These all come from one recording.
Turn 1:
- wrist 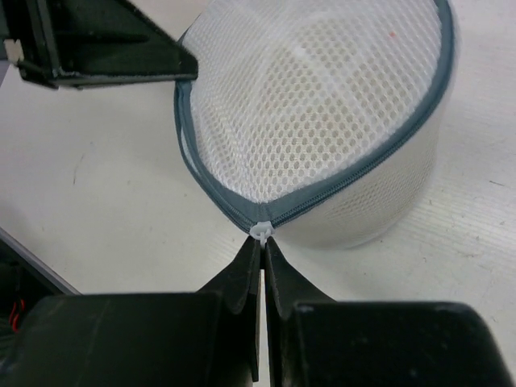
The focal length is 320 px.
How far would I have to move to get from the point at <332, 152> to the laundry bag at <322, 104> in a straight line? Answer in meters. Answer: 0.023 meters
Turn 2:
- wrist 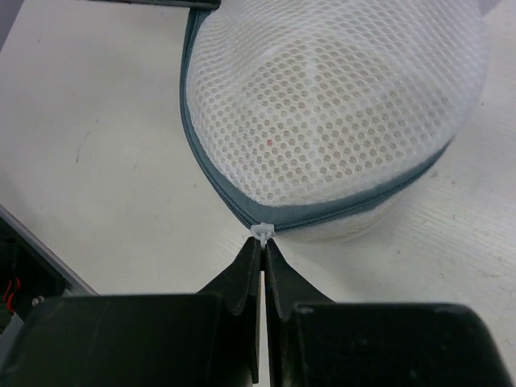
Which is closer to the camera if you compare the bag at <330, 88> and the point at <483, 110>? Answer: the bag at <330, 88>
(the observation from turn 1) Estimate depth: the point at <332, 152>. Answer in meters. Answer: 0.137 meters
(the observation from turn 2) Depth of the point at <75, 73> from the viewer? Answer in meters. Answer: 0.424 meters
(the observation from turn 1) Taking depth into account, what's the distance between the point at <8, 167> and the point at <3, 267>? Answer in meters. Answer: 0.177 meters
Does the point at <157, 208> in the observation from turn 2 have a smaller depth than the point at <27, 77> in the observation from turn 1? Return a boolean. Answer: false
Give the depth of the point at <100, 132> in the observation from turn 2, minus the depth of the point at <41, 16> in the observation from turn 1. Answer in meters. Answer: 0.227 meters
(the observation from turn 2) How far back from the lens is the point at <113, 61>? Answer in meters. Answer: 0.400 meters
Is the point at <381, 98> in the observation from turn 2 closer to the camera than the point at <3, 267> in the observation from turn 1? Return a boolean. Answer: true
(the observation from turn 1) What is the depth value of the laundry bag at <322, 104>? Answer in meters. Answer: 0.143 meters
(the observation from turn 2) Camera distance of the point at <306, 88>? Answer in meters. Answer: 0.137 meters
